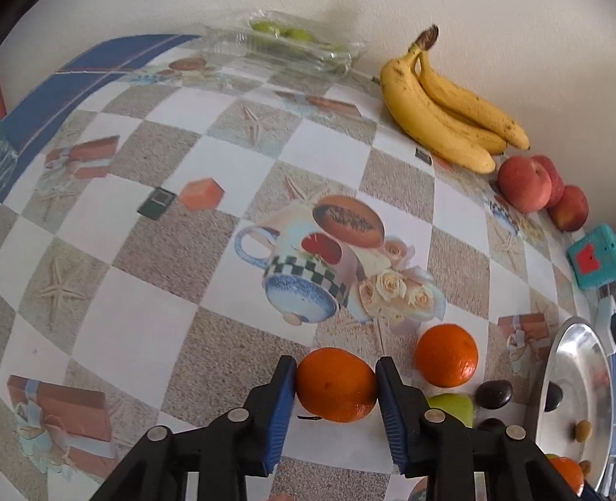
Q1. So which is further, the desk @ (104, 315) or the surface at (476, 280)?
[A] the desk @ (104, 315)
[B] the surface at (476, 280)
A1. B

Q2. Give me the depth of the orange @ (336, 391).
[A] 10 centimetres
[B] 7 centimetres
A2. A

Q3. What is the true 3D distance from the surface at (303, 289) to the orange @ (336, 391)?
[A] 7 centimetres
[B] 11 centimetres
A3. A

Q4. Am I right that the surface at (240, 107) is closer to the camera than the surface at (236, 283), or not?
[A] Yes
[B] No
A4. B

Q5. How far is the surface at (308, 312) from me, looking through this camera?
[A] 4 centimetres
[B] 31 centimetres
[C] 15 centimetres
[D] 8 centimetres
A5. C

